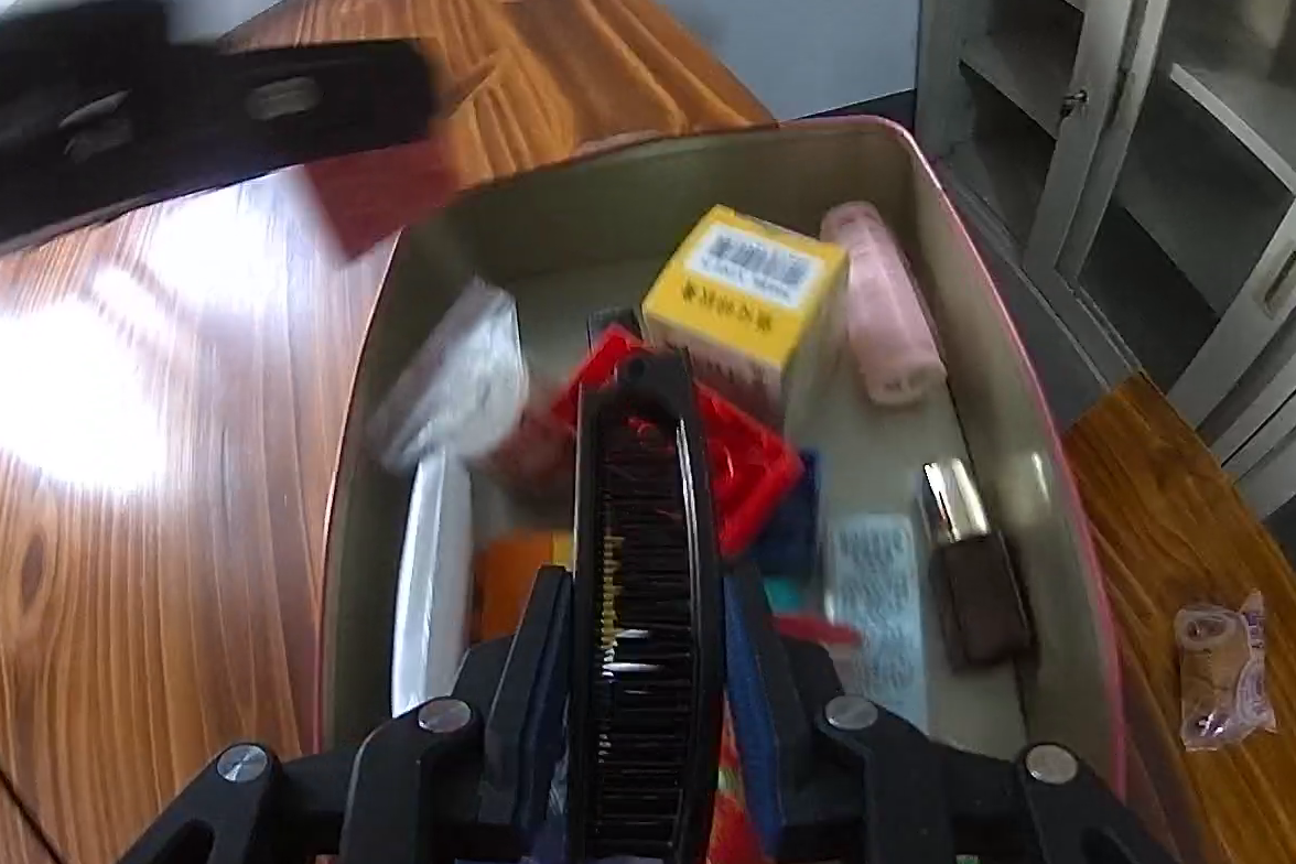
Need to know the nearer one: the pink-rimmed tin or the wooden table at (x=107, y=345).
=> pink-rimmed tin
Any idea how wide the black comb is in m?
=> 0.023
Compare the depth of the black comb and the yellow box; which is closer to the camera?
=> black comb
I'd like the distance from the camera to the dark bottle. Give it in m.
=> 0.166
